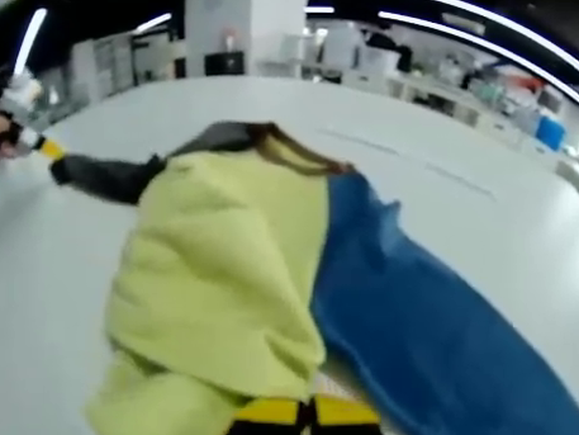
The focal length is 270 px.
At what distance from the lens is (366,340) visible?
135mm

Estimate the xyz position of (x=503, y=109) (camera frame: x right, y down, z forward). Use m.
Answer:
(4.165, -2.463, 3.776)

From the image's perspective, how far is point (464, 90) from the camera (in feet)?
13.979

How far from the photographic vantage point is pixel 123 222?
227 millimetres

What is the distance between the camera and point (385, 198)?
26.8 centimetres

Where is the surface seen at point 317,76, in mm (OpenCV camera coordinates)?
(343, -1920, 3229)

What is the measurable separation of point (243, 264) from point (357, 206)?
5.33 inches

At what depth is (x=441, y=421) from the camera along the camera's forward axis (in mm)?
93

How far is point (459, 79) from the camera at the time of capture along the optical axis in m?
4.151

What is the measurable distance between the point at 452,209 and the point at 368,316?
0.638 ft

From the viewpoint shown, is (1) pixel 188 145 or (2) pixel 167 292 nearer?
(2) pixel 167 292

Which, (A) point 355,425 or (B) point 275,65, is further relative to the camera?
(B) point 275,65

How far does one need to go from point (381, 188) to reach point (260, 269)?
0.199 metres

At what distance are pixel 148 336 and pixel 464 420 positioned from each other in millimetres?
180

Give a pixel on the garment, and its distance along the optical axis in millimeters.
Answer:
(228, 284), 136 millimeters

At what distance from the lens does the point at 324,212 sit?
0.228m

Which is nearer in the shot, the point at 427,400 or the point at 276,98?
the point at 427,400

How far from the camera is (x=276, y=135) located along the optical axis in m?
0.341
